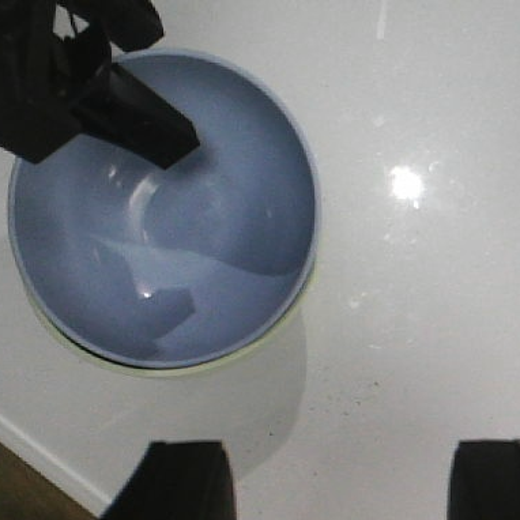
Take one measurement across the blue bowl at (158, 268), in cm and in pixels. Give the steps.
True span ≈ 13.5 cm
Edge pixels: (58, 330), (280, 108)
Span in pixels = √((280 − 58)² + (330 − 108)²) = 314 px
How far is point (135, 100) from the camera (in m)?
0.262
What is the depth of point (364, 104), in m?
0.400
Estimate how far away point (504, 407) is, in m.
0.333
